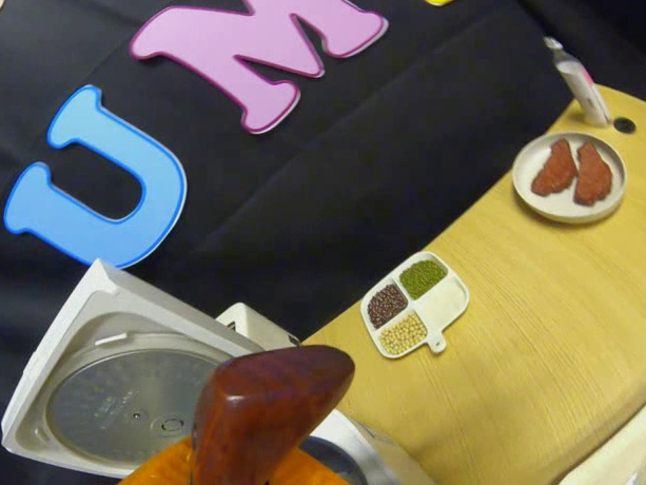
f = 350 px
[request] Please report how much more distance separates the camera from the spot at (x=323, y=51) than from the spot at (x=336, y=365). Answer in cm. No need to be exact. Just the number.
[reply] 41
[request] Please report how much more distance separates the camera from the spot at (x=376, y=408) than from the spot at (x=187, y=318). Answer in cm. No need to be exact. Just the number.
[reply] 23
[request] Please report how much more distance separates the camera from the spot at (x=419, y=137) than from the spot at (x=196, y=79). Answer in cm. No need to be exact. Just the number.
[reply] 14
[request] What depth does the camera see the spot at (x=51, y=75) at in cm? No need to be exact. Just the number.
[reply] 37
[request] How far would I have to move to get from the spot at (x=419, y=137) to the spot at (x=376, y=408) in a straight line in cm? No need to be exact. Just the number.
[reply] 52
